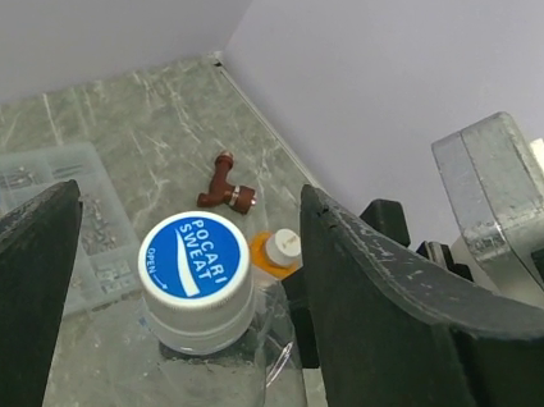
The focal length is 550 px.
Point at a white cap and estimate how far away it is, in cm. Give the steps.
Position in the image: (192, 252)
Edge pixels: (187, 213), (206, 354)
Size in the image = sqrt((206 - 187)**2 + (354 - 213)**2) = 142 px
Actual size ~ 3.9 cm
Depth = focal length * actual size / size in the image = 550 * 3.9 / 142 = 15.1 cm
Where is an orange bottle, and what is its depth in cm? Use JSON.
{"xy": [275, 246], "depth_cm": 51.3}
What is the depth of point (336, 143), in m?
0.93
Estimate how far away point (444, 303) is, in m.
0.07
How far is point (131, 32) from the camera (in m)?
0.81
